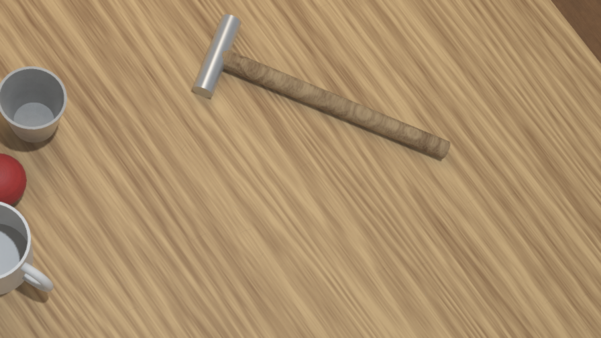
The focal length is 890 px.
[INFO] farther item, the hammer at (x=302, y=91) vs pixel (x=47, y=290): The hammer at (x=302, y=91)
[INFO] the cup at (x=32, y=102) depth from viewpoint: 42.2 in
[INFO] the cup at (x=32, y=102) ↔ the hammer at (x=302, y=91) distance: 13.2 in
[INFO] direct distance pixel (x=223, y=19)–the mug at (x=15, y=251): 15.3 in
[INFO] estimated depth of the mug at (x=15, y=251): 40.0 in
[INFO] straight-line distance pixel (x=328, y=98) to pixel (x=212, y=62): 6.1 in
